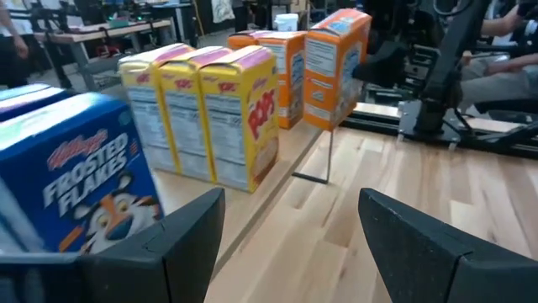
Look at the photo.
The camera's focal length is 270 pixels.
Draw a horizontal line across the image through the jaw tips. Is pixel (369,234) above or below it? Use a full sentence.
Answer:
In the image, pixel (369,234) is below the jaw tips.
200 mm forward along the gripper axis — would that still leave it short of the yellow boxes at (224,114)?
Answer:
no
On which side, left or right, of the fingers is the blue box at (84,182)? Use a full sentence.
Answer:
From the hand's current position, the blue box at (84,182) is to the left.
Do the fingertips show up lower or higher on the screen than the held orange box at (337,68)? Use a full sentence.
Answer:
The fingertips are lower in the picture.
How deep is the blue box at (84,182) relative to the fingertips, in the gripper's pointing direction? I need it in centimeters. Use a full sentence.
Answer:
The approach depth from the fingertips to the blue box at (84,182) is about 3.8 cm.
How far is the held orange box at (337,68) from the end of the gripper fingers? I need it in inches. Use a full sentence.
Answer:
The gap between the jaw tips and the held orange box at (337,68) is about 8.4 in.
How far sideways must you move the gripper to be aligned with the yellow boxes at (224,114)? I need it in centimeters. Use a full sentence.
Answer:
The side offset from the fingertips to the yellow boxes at (224,114) works out to 5.1 cm left.
